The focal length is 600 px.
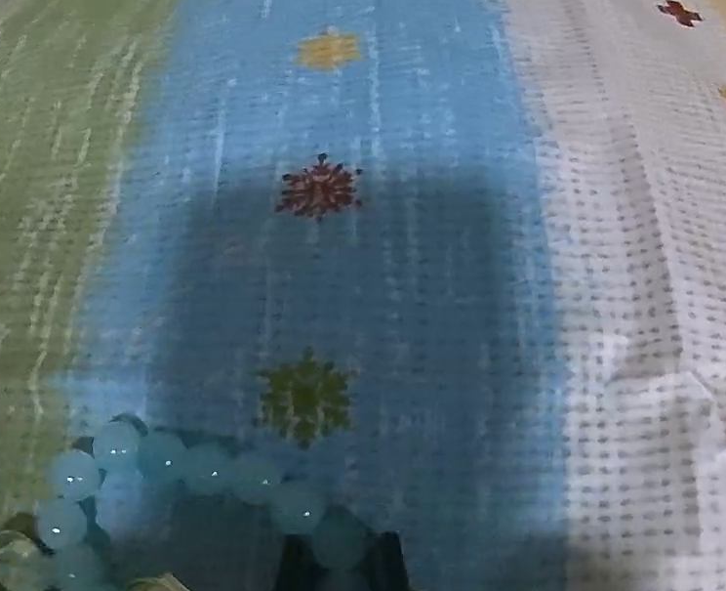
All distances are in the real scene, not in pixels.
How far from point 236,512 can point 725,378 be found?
0.12 metres

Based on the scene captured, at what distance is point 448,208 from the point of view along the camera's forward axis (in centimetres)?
15.4

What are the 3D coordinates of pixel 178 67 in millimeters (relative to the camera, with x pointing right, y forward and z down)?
(-61, 188, -80)

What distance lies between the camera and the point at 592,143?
16.6 centimetres

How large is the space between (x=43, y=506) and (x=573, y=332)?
130 millimetres

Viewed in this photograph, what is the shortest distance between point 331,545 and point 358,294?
0.06m

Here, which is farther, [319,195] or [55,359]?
[319,195]

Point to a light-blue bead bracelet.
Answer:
(188,464)

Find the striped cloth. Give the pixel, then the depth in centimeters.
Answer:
[637, 268], 14.4 centimeters

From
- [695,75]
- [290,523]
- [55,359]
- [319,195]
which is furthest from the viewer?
[695,75]

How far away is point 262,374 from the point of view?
132 millimetres

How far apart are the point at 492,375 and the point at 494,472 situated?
22mm

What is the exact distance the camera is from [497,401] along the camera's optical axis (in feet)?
0.42

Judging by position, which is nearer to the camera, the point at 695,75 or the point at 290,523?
the point at 290,523

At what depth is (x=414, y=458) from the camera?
0.12 metres

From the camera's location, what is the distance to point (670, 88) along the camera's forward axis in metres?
0.18

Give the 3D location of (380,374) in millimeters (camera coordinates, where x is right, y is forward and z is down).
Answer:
(4, 131, 17)

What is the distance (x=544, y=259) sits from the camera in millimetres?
146

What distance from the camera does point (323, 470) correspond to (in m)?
0.12
